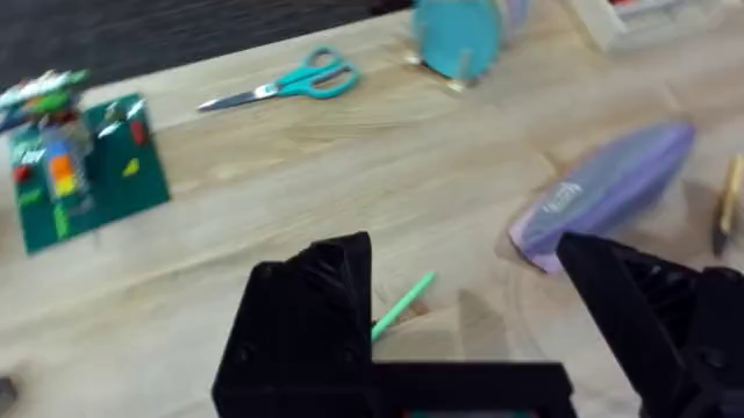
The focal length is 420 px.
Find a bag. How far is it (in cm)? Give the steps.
Position in the image: (605, 192)
Opposite edges: (519, 252), (693, 126)
Span in the image = √((693 − 519)² + (252 − 126)²) = 215 px
Actual span ≈ 21.7 cm
Depth = focal length × actual span ÷ span in the image = 420 × 21.7 ÷ 215 = 42.4 cm
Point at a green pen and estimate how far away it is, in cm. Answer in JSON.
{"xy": [403, 304], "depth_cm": 45.1}
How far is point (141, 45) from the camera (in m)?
1.673
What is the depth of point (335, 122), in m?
0.537
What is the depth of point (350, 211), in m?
0.496
